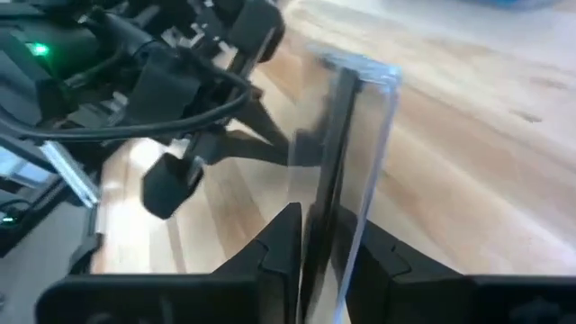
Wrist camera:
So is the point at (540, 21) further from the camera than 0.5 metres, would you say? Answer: No
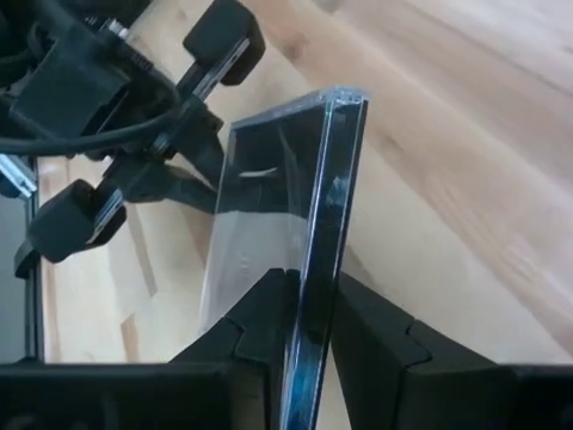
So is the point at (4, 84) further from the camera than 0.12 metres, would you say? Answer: Yes
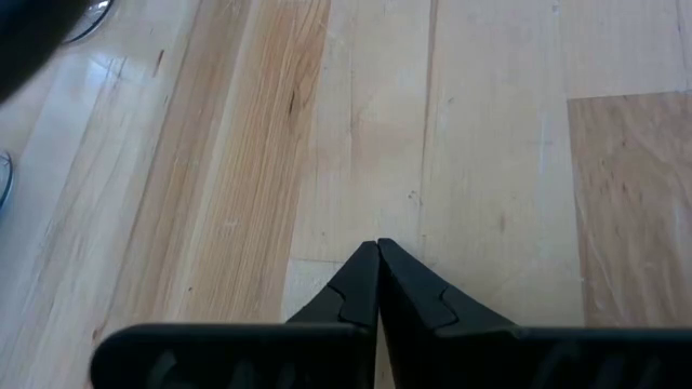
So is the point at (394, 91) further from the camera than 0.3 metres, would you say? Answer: No
